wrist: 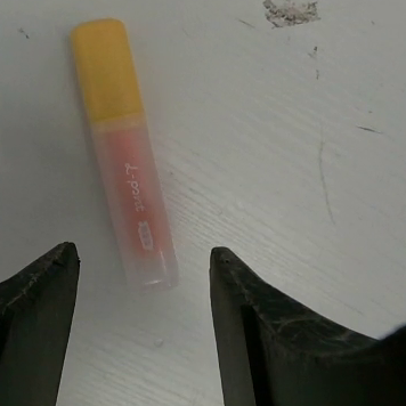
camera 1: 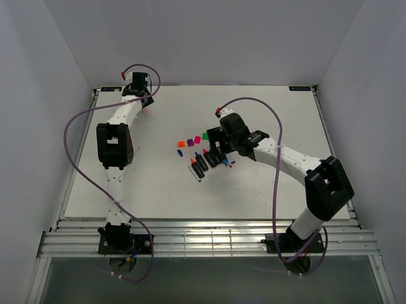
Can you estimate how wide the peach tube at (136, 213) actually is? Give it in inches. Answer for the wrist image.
0.9 inches
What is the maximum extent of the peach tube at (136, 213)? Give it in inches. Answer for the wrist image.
4.6 inches
